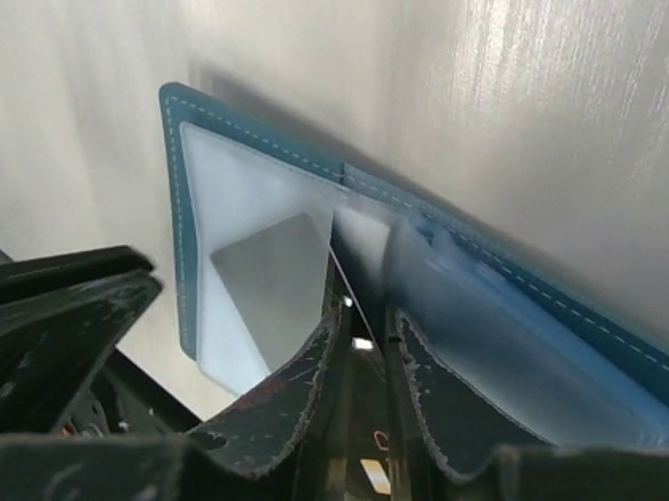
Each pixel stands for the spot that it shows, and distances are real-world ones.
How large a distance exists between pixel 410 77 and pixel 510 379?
0.06m

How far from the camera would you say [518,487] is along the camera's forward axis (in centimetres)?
3.3

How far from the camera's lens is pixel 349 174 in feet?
0.46

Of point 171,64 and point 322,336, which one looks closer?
point 322,336

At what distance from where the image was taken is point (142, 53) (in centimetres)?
18.7

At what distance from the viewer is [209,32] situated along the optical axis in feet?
0.53

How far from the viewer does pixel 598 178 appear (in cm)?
10.4

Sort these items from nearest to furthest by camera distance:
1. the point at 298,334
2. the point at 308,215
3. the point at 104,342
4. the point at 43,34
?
the point at 308,215 → the point at 298,334 → the point at 104,342 → the point at 43,34

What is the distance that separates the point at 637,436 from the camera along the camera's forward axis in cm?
11.1

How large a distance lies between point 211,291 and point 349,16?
99 millimetres

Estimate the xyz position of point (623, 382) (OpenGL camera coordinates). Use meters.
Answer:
(0.053, -0.024, -0.110)

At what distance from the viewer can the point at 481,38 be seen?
0.11 meters

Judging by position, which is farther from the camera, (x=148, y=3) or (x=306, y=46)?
(x=148, y=3)

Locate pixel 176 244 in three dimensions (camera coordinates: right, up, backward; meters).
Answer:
(-0.049, 0.002, -0.197)

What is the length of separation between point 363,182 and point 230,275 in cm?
6.2

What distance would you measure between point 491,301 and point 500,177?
0.96 inches

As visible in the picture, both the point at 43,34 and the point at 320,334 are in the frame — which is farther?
the point at 43,34

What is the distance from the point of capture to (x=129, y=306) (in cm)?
20.0

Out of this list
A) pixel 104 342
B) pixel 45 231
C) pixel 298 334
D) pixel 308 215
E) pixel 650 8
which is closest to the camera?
pixel 650 8

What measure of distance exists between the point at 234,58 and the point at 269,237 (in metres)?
0.05

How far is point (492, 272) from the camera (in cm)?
12.4

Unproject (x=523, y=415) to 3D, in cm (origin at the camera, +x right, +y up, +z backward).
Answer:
(3.9, -3.4, -12.7)

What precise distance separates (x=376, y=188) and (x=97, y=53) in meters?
0.12
